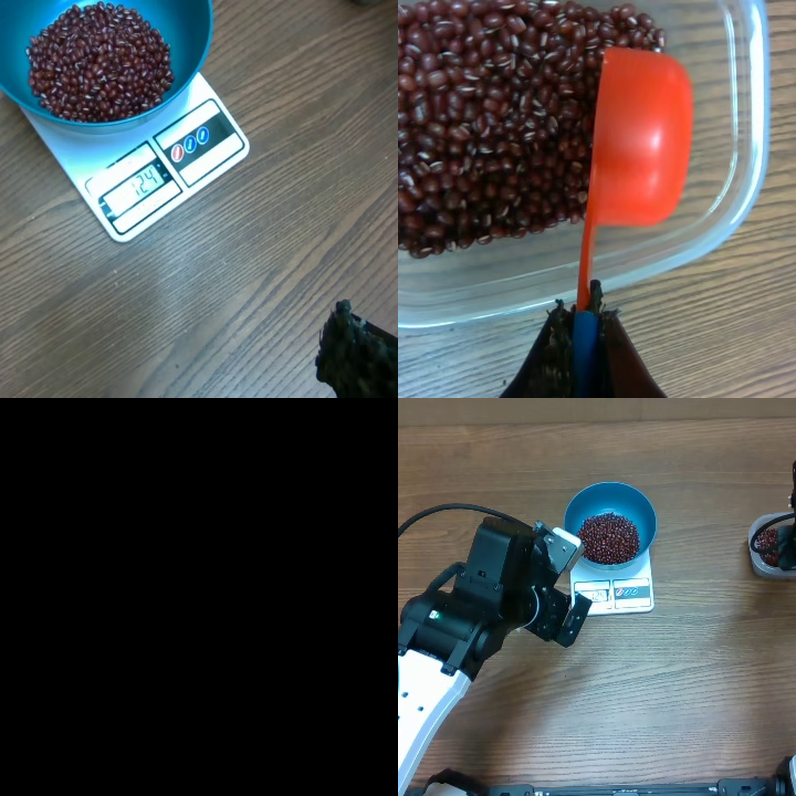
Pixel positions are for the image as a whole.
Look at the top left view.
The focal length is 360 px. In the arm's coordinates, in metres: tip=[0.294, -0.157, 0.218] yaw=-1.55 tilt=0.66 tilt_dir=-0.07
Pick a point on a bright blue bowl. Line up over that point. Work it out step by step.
Bright blue bowl: pixel (90, 61)
Spot straight below the gripper: (138, 289)
Error right in the picture ≈ -0.043 m
Error up in the picture ≈ 0.182 m
Picture right, in the arm's axes = (cos(yaw), sin(yaw)) = (cos(-1.55), sin(-1.55)) = (0.021, -1.000)
Picture up, in the arm's axes = (-sin(yaw), cos(yaw)) = (1.000, 0.021)
Move = error right × picture right + error up × picture up = -0.043 × (0.021, -1.000) + 0.182 × (1.000, 0.021) = (0.181, 0.047) m
New position = tip + move = (0.294, -0.157) + (0.181, 0.047) = (0.475, -0.110) m
Length of the move = √(0.181² + 0.047²) = 0.187 m
Lined up before moving (within 0.02 m)? 0.187 ≥ 0.02, so no
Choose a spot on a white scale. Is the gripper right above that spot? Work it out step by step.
White scale: pixel (152, 176)
Spot straight below the gripper: (138, 289)
Error right in the picture ≈ 0.010 m
Error up in the picture ≈ 0.098 m
Picture right, in the arm's axes = (cos(yaw), sin(yaw)) = (cos(-1.55), sin(-1.55)) = (0.021, -1.000)
Picture up, in the arm's axes = (-sin(yaw), cos(yaw)) = (1.000, 0.021)
Move = error right × picture right + error up × picture up = 0.010 × (0.021, -1.000) + 0.098 × (1.000, 0.021) = (0.098, -0.008) m
New position = tip + move = (0.294, -0.157) + (0.098, -0.008) = (0.392, -0.165) m
Length of the move = √(0.098² + (-0.008)²) = 0.098 m
Lined up (within 0.02 m)? 0.098 ≥ 0.02, so no
